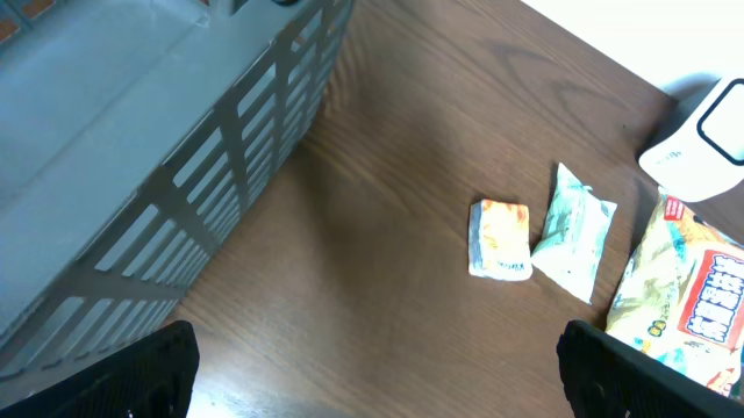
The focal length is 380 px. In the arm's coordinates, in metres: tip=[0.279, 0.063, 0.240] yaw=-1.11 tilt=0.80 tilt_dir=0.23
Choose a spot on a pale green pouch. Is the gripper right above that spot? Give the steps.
Pale green pouch: pixel (566, 254)
Where the gripper would land: (304, 336)
Offset right in the image: about 0.242 m
Offset up in the image: about 0.078 m
Image right, in the arm's axes = (cos(yaw), sin(yaw)) = (cos(-1.11), sin(-1.11)) = (0.445, -0.896)
Image up, in the arm's axes = (-sin(yaw), cos(yaw)) = (0.896, 0.445)
Move = offset right * image right + offset up * image up = 0.242 * (0.445, -0.896) + 0.078 * (0.896, 0.445) = (0.178, -0.182) m
Goal = tip + move = (0.279, 0.063) + (0.178, -0.182) = (0.457, -0.119) m
Length of the move = sqrt(0.178^2 + (-0.182)^2) = 0.255 m
Lined up (within 0.02 m)? 0.255 >= 0.02, so no
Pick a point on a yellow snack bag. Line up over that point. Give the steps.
Yellow snack bag: pixel (675, 317)
Where the gripper would land: (304, 336)
Offset right in the image: about 0.334 m
Offset up in the image: about 0.019 m
Image right, in the arm's axes = (cos(yaw), sin(yaw)) = (cos(-1.11), sin(-1.11)) = (0.445, -0.896)
Image up, in the arm's axes = (-sin(yaw), cos(yaw)) = (0.896, 0.445)
Move = offset right * image right + offset up * image up = 0.334 * (0.445, -0.896) + 0.019 * (0.896, 0.445) = (0.166, -0.291) m
Goal = tip + move = (0.279, 0.063) + (0.166, -0.291) = (0.445, -0.228) m
Length of the move = sqrt(0.166^2 + (-0.291)^2) = 0.335 m
Already lined up (within 0.02 m)? 0.335 >= 0.02, so no
